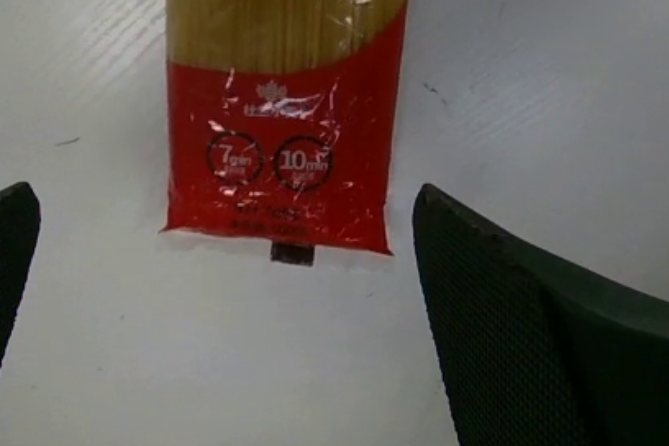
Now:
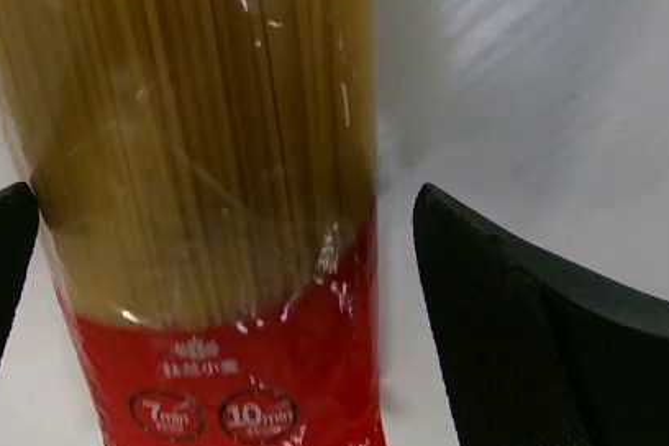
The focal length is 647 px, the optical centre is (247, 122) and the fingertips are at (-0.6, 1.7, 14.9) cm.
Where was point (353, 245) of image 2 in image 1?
[389, 27]
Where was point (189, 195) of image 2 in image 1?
out of view
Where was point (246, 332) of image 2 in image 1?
[308, 83]
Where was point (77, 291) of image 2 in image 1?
[183, 40]
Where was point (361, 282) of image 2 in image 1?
[391, 59]
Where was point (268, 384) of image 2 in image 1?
[315, 132]
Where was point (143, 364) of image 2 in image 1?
[227, 107]
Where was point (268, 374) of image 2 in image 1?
[317, 123]
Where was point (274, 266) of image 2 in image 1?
[336, 32]
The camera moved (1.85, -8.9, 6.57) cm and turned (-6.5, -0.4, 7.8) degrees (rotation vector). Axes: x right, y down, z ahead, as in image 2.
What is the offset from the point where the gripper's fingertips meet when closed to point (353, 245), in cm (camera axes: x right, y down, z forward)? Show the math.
Match in image 1: (389, 27)
Lens distortion: small
Without the rotation = (389, 27) rotated by (6.5, 0.4, -7.8) degrees = (378, -69)
Parallax in y = -69 - 245 = -314 px
Pixels from centre = -69 - 122 = -191 px
Depth = (focal length * move down - pixels from centre * move ahead) / parallax = (647 * (-8.9) - (-191) * 6.57) / (-314) = (-5758.3 - (-1254.87)) / (-314) = -4503.43 / (-314) = 14.3 cm
Right of the camera = (x - centre x) * depth / focal length = (353 - 247) * 14.3 / 647 = 2.3 cm
Down from the camera = (y - centre y) * depth / focal length = (245 - 122) * 14.3 / 647 = 2.7 cm
Offset = (right, down, depth) - fingertips = (2.3, 2.7, 14.3) - (-0.6, 1.7, 14.9) = (2.9, 1.0, -0.6) cm
Between the fingers? maybe
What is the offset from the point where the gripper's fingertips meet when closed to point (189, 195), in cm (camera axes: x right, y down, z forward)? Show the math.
Match in image 1: out of view, so can't triangulate
Depth by eye ~ 12.9 cm
Right of the camera = (x - centre x) * depth / focal length = (189 - 247) * 12.9 / 647 = -1.2 cm
Down from the camera = (y - centre y) * depth / focal length = (195 - 122) * 12.9 / 647 = 1.5 cm
Offset = (right, down, depth) - fingertips = (-1.2, 1.5, 12.9) - (-0.6, 1.7, 14.9) = (-0.6, -0.2, -2.0) cm
Between the fingers? maybe
